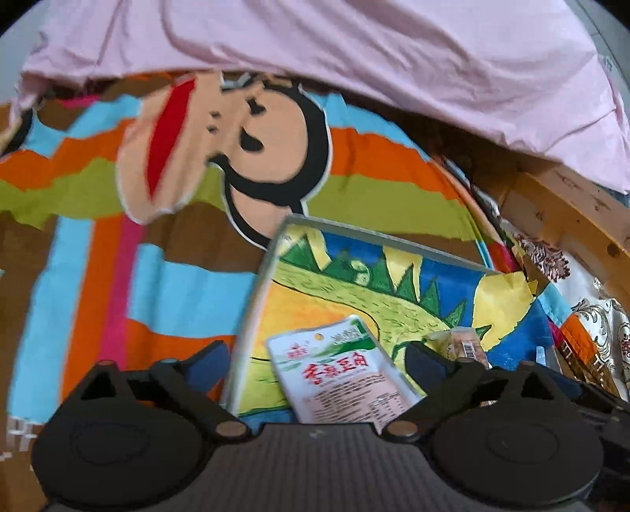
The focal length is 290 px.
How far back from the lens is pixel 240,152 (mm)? 321 mm
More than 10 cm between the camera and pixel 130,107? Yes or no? yes
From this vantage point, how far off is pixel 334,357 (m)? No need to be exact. 0.24 m
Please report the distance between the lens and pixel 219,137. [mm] 306 mm
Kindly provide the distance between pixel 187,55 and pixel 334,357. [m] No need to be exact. 0.53 m
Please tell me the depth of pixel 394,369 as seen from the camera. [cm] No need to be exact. 24 cm
